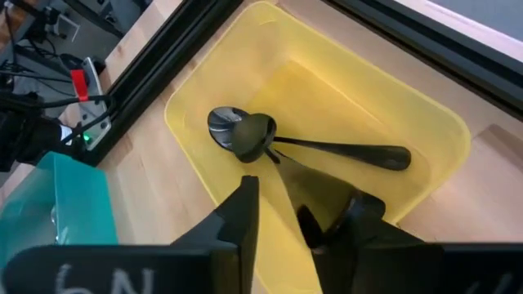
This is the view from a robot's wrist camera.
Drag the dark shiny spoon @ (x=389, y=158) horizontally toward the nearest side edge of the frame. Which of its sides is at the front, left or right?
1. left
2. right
2
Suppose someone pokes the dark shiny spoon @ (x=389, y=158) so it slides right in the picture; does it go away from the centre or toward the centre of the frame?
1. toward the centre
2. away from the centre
2
